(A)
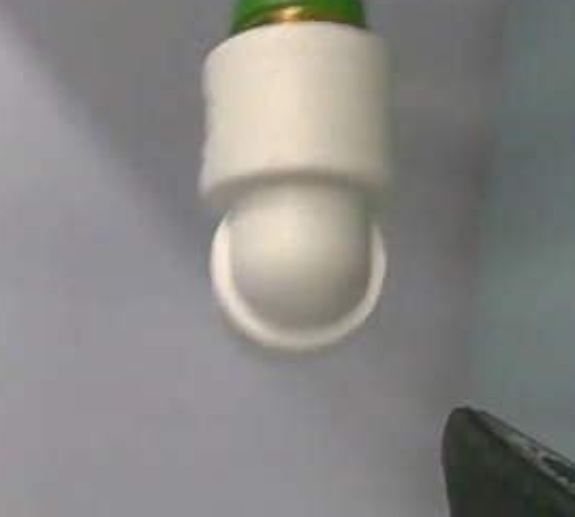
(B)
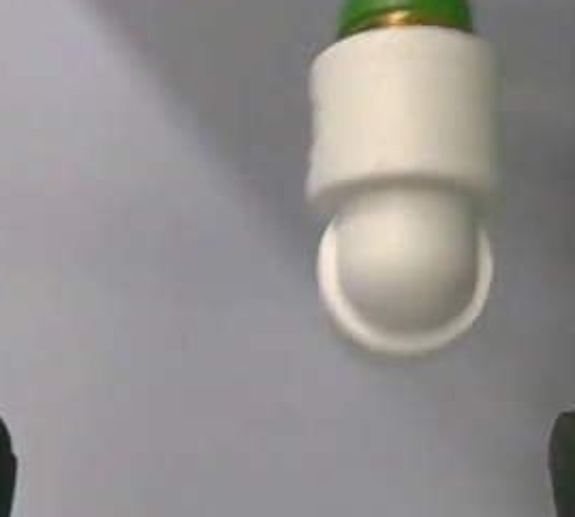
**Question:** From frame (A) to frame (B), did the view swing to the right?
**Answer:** No.

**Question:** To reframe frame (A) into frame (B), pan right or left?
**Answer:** Left.

